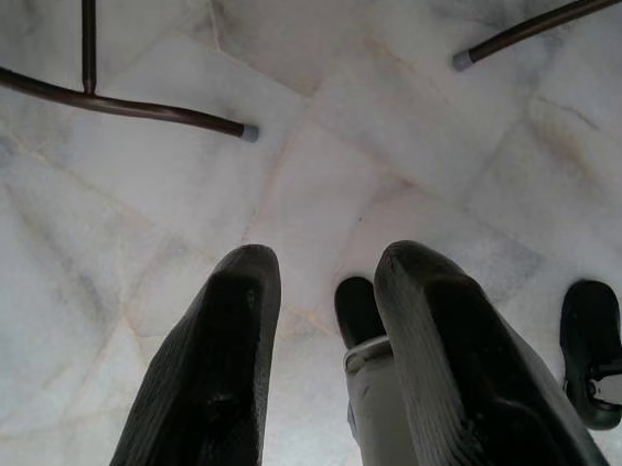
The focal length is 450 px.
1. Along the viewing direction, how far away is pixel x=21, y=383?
In this image, the depth of pixel x=21, y=383 is roughly 70.0 centimeters.
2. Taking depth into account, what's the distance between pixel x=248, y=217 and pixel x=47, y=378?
Between pixel x=248, y=217 and pixel x=47, y=378, the distance is 41.1 centimeters.
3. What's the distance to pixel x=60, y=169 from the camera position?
In camera coordinates, pixel x=60, y=169 has a depth of 72.4 centimeters.
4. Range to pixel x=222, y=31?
Pixel x=222, y=31 sits 72.1 centimeters from the camera.
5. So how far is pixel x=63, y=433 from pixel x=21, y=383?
The estimated distance from pixel x=21, y=383 to pixel x=63, y=433 is 10.5 centimeters.
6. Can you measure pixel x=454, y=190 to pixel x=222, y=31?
The real-world distance between pixel x=454, y=190 and pixel x=222, y=31 is approximately 44.8 centimeters.
